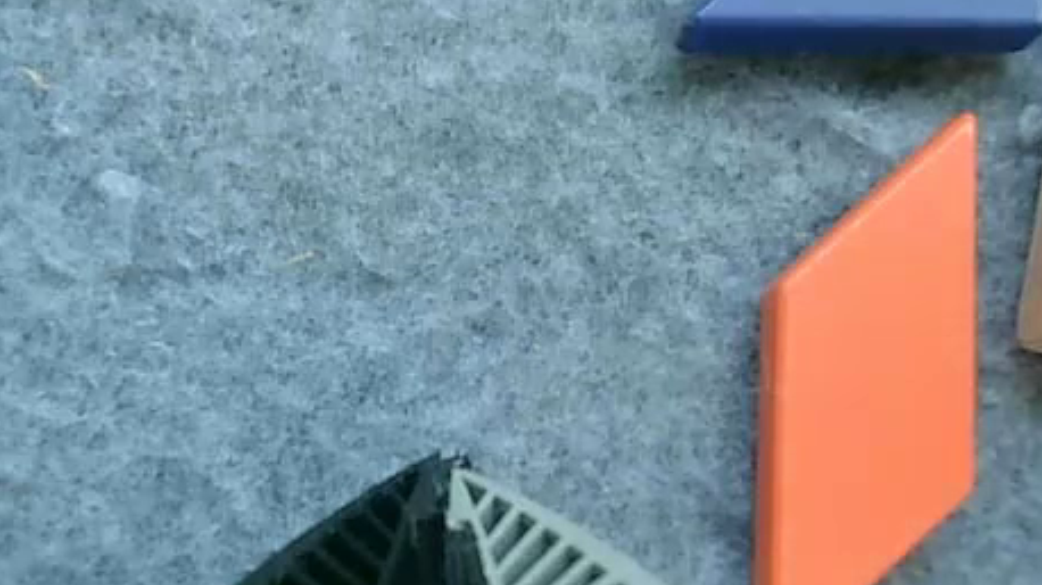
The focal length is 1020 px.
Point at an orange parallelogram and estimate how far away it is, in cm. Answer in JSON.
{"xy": [865, 422], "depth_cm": 12.7}
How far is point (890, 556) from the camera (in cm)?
12.6
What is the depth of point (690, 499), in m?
0.134
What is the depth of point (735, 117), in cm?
13.9
